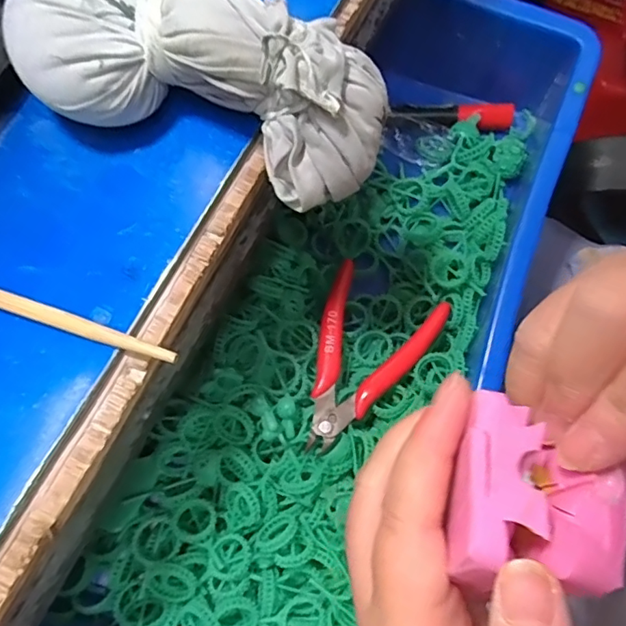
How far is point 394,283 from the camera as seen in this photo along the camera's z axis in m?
0.345

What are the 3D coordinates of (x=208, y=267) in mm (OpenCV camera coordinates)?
(-40, -17, 209)

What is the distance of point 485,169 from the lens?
0.343 meters

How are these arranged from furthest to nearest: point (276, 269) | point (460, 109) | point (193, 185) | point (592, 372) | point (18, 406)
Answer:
point (460, 109), point (276, 269), point (193, 185), point (18, 406), point (592, 372)

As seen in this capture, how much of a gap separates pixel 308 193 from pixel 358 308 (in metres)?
0.141

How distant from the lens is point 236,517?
0.933 feet

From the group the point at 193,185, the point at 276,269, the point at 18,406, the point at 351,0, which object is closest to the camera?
the point at 18,406

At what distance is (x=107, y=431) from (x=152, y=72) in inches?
5.20

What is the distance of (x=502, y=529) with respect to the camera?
113 mm

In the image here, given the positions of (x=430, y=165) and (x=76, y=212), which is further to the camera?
(x=430, y=165)

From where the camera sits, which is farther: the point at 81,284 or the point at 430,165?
the point at 430,165

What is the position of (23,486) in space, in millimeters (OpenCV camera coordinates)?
(-98, 60, 181)

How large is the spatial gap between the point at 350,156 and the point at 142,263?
8.9 centimetres

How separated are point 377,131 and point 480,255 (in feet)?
0.518

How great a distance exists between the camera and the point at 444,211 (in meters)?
0.357

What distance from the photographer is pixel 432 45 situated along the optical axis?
35.8 centimetres

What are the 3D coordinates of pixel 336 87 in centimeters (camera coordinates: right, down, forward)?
(0.9, -7.9, 19.1)

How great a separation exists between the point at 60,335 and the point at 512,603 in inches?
6.75

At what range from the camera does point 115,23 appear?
0.646 feet

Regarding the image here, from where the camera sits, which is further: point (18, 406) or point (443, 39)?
point (443, 39)

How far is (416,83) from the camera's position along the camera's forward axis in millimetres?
389

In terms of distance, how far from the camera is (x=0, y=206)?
0.220 metres

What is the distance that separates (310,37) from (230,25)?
0.089 feet
